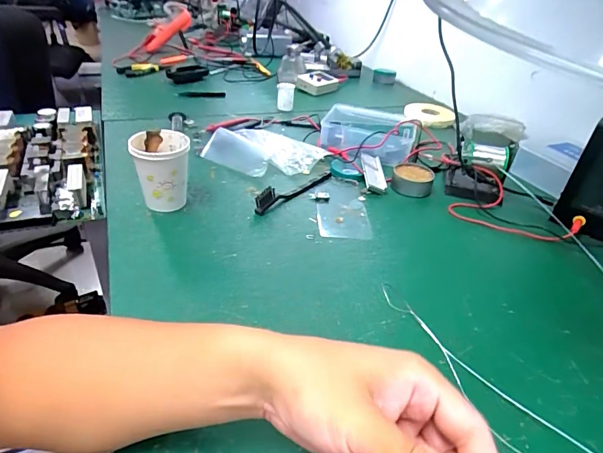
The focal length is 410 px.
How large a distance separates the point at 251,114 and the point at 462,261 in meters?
0.542

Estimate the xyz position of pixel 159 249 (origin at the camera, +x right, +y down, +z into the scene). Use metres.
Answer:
(-0.167, 0.027, 0.485)

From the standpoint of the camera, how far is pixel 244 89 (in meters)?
1.029

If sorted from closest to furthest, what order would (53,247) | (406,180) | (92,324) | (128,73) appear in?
1. (92,324)
2. (406,180)
3. (128,73)
4. (53,247)

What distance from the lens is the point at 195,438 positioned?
308 mm

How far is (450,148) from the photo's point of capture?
0.804 metres

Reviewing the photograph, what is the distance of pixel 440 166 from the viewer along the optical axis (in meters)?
0.741

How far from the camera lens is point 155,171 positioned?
501 mm

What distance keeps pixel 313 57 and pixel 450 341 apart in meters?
1.090

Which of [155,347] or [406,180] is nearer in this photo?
[155,347]

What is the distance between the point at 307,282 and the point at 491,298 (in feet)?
0.689

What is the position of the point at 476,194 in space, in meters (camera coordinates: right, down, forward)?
(0.277, -0.051, 0.646)

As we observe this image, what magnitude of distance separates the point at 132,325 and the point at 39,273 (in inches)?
51.68

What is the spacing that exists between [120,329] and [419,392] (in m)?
0.205

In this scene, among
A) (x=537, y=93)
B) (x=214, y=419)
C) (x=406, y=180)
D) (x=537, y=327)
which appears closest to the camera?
(x=214, y=419)

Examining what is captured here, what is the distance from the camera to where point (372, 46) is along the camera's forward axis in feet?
4.331

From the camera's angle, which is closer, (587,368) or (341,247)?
(587,368)

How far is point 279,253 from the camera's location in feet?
1.621

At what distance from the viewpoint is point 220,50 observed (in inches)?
51.49

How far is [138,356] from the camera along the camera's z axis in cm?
26.7

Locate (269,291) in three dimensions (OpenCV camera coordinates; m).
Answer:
(-0.035, 0.071, 0.447)

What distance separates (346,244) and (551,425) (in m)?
0.277

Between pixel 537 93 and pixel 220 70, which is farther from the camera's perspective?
pixel 220 70
